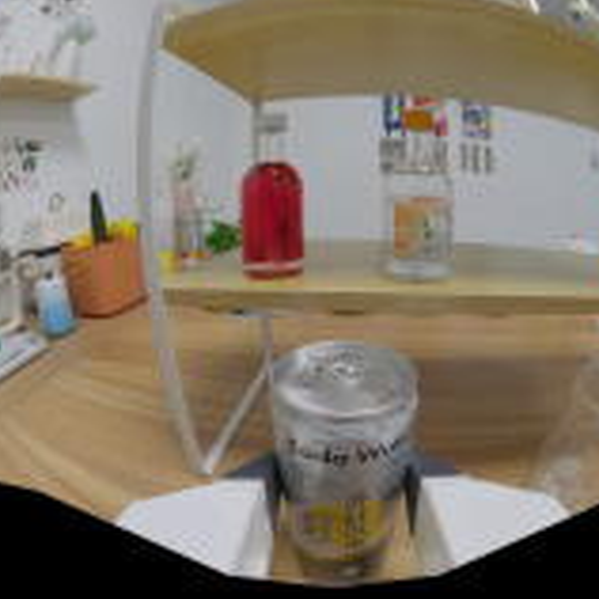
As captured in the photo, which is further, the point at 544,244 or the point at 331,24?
the point at 544,244

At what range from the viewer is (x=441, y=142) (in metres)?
1.666

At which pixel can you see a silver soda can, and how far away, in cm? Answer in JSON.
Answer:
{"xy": [343, 434], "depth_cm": 8.6}

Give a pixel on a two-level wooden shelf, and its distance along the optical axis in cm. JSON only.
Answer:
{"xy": [536, 286], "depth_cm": 15.6}

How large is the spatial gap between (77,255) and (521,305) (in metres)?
0.708

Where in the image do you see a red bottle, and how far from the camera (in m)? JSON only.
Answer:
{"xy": [274, 206], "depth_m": 0.181}

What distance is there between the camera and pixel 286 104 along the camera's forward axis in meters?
1.798

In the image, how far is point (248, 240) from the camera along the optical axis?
19.1 centimetres

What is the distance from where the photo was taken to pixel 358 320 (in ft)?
1.824

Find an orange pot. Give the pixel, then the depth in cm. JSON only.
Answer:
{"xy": [104, 274], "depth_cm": 57.3}

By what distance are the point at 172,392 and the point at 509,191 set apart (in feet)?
6.932

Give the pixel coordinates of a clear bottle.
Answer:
(418, 217)

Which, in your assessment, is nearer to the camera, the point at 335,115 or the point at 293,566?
the point at 293,566

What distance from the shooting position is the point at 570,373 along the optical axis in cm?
31.6

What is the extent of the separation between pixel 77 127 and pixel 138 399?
3.142ft

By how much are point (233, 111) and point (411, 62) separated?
6.712ft

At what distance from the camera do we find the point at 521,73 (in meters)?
0.167

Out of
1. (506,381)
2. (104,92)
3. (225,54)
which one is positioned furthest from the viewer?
(104,92)

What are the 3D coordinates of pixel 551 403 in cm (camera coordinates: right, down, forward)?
(27.1, 11.9, 27.1)

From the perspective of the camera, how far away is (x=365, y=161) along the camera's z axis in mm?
1807

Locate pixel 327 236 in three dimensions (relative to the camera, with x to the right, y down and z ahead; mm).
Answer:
(169, -381, 1992)

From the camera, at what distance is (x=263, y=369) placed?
0.399 metres
